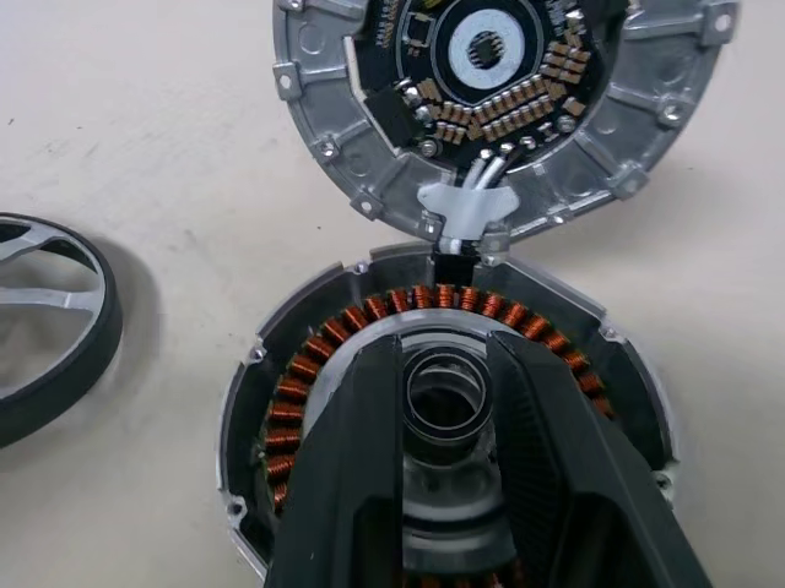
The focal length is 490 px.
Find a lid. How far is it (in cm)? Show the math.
Location: (483, 121)
Opposite edges: (297, 126), (683, 126)
Apparent span = 683 - 297 = 386 px
Actual span ≈ 8.8 cm
Depth = focal length * actual span / apparent span = 490 * 8.8 / 386 = 11.2 cm
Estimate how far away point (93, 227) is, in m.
0.178
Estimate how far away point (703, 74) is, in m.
0.100
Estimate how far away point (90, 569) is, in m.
0.112
